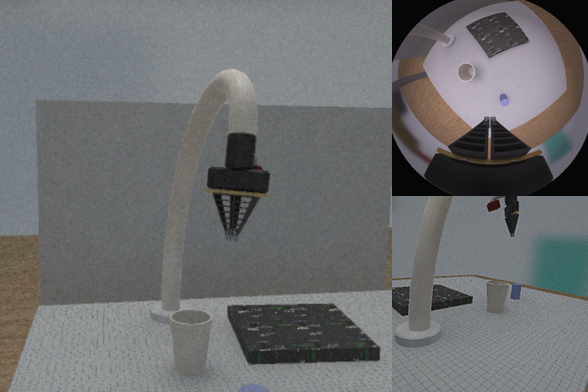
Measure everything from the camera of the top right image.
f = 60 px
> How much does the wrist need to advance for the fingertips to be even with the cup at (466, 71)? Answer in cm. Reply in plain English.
Ignoring sideways offset, the cup at (466, 71) is ahead of the fingertips along the gripper's axis by 21.9 cm.
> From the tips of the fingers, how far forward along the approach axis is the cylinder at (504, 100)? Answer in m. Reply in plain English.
The approach-axis offset between the TCP and the cylinder at (504, 100) is 0.192 m.
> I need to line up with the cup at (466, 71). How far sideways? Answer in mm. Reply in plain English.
The left/right gap between the gripper fingers and the cup at (466, 71) measures 117 mm to the left.
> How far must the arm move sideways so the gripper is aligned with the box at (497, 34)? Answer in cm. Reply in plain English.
The left/right displacement of the box at (497, 34) relative to the tool tip is 3.3 cm to the right.
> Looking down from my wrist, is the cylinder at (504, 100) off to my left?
Nope
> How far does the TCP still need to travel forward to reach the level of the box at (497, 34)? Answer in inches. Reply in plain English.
The fingertips would draw even with the box at (497, 34) after a forward move of 7.1 in.
